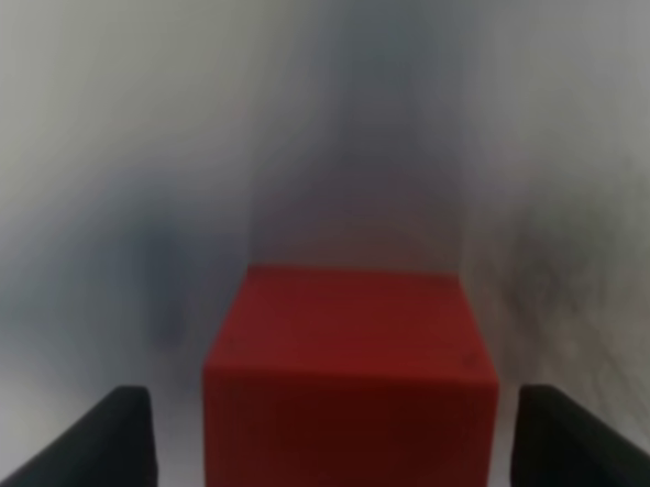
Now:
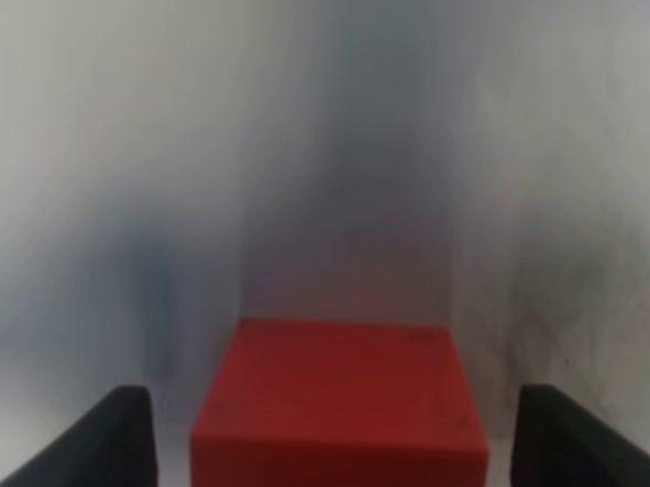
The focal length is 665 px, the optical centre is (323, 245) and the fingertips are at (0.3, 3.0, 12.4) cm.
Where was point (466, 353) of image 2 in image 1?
[474, 299]
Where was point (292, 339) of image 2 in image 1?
[301, 285]
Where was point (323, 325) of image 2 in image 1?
[333, 274]
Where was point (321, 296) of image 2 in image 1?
[331, 245]
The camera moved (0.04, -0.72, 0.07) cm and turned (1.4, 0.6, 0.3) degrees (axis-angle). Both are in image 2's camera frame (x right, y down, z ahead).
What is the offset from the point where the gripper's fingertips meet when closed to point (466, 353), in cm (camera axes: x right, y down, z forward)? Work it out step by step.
In image 1: (474, 299)
Lens distortion: small
Corrected for the turn = (474, 299) rotated by (-1.4, -0.6, -0.3) degrees = (467, 314)
Parallax in y = 314 - 353 = -39 px
Pixels from centre = 314 - 245 = 69 px
Depth = (focal length · move down - pixels from centre · move ahead) / parallax = (665 · (-0.72) - 69 · 0.07) / (-39) = (-478.8 - 4.83) / (-39) = -483.63 / (-39) = 12.4 cm
Right of the camera = (x - centre x) · depth / focal length = (466 - 323) · 12.4 / 665 = 2.7 cm
Down from the camera = (y - centre y) · depth / focal length = (353 - 245) · 12.4 / 665 = 2.0 cm
Offset = (right, down, depth) - fingertips = (2.7, 2.0, 12.4) - (0.3, 3.0, 12.4) = (2.4, -1.0, 0.0) cm
Between the fingers? maybe
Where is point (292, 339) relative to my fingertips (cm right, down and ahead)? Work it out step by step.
In image 1: (301, 285)
Lens distortion: small
Corrected for the turn = (301, 285) rotated by (-1.4, -0.6, -0.3) degrees = (294, 301)
Parallax in y = 301 - 339 = -38 px
Pixels from centre = 301 - 245 = 56 px
Depth = (focal length · move down - pixels from centre · move ahead) / parallax = (665 · (-0.72) - 56 · 0.07) / (-38) = (-478.8 - 3.92) / (-38) = -482.72 / (-38) = 12.7 cm
Right of the camera = (x - centre x) · depth / focal length = (292 - 323) · 12.7 / 665 = -0.6 cm
Down from the camera = (y - centre y) · depth / focal length = (339 - 245) · 12.7 / 665 = 1.8 cm
Offset = (right, down, depth) - fingertips = (-0.6, 1.8, 12.7) - (0.3, 3.0, 12.4) = (-0.9, -1.2, 0.3) cm
Between the fingers? maybe
